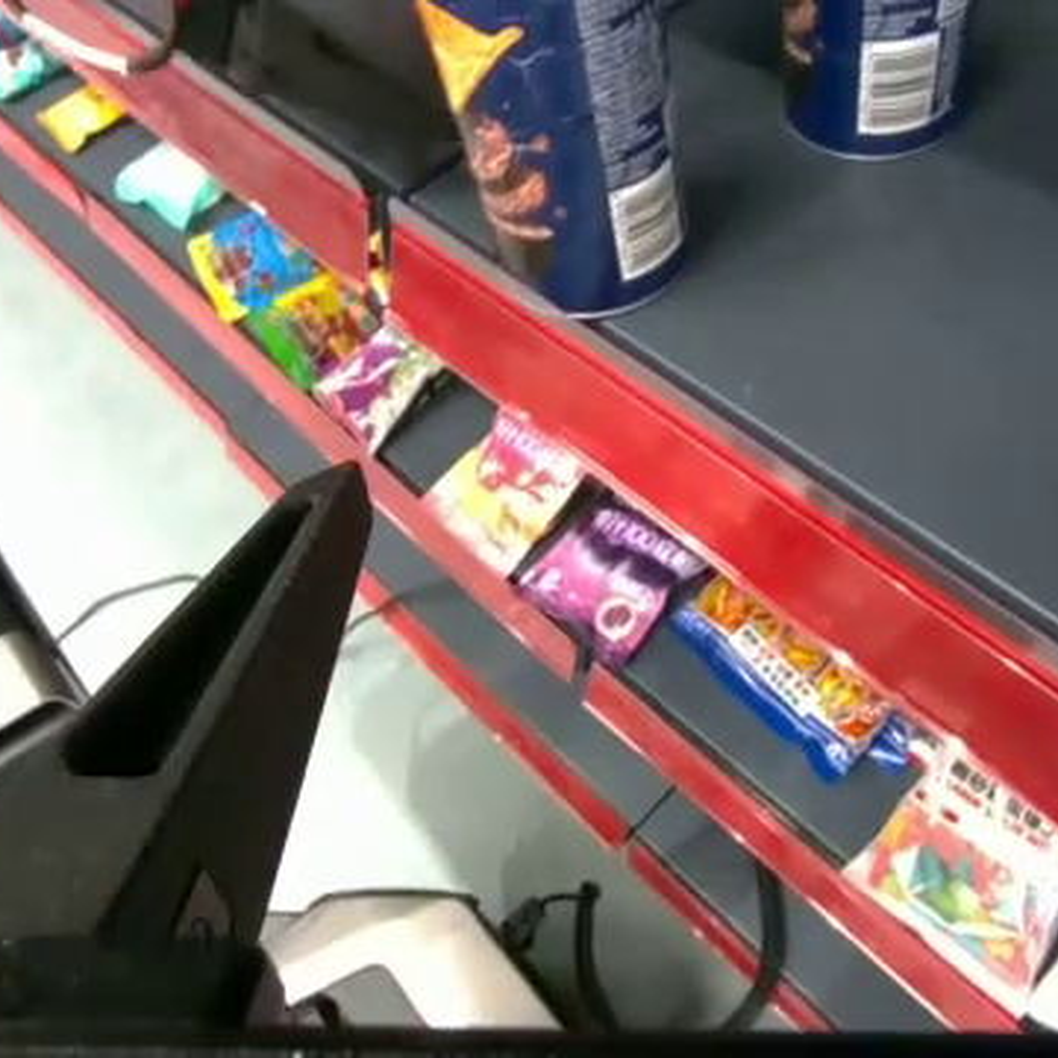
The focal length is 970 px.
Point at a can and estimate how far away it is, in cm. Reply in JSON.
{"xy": [553, 63], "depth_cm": 23.5}
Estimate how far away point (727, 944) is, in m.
0.975
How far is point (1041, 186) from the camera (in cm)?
32.7
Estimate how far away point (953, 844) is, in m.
0.590
